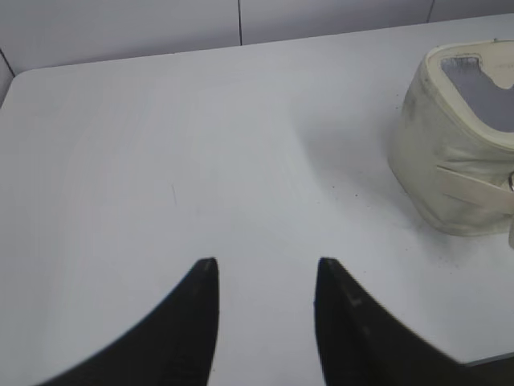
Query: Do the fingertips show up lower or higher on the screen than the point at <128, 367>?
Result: Higher.
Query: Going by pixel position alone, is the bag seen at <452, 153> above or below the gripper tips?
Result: Above.
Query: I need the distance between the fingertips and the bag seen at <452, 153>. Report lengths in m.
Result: 0.292 m.
